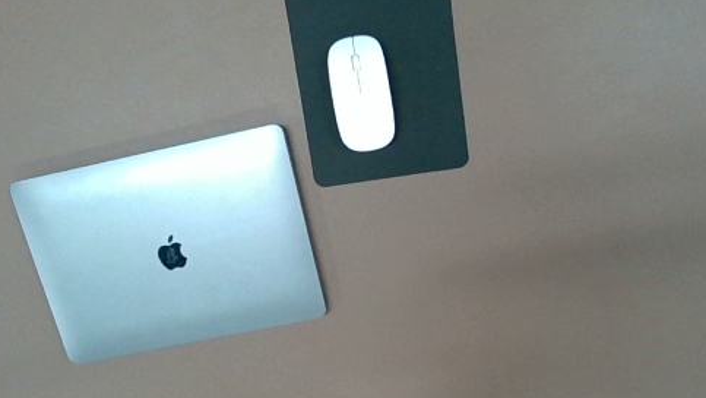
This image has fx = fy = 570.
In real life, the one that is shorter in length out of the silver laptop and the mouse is the mouse.
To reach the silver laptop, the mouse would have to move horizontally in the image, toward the left.
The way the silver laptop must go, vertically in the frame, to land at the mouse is up.
